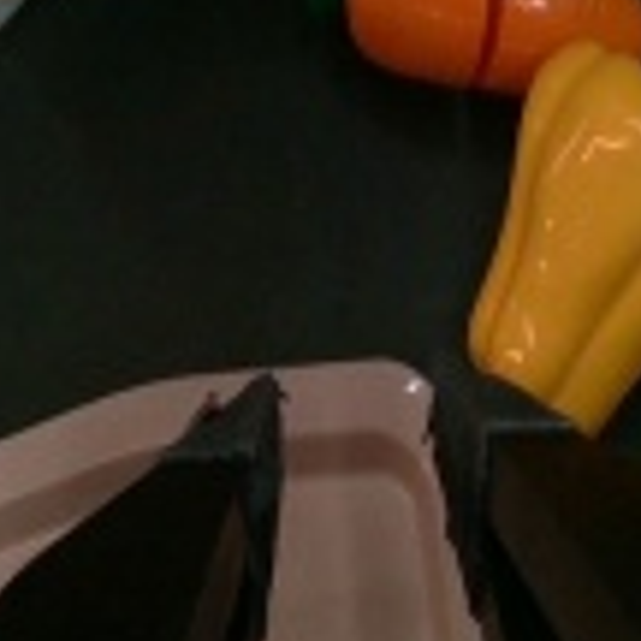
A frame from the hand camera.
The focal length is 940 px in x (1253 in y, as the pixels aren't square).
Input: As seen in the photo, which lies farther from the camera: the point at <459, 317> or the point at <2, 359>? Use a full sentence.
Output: Between the point at <459, 317> and the point at <2, 359>, the one lying at greater depth is the point at <2, 359>.
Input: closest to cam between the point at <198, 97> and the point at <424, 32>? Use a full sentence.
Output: Comparing the point at <198, 97> with the point at <424, 32>, the nearer to the camera is the point at <424, 32>.
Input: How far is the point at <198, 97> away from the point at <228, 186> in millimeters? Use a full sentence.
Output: The 3D distance between the point at <198, 97> and the point at <228, 186> comes to 24 mm.
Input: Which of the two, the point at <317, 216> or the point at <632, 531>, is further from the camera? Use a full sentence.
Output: Seen from the camera, of the point at <317, 216> and the point at <632, 531> the further one is the point at <317, 216>.
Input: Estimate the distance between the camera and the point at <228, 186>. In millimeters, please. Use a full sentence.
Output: The image puts the point at <228, 186> at a depth of 258 mm.
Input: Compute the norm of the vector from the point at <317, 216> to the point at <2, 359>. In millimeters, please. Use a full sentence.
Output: In the real scene, the point at <317, 216> and the point at <2, 359> are separated by 96 mm, point to point.
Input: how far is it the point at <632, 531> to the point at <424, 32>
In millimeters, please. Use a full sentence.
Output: The distance separating the point at <632, 531> and the point at <424, 32> is roughly 140 mm.
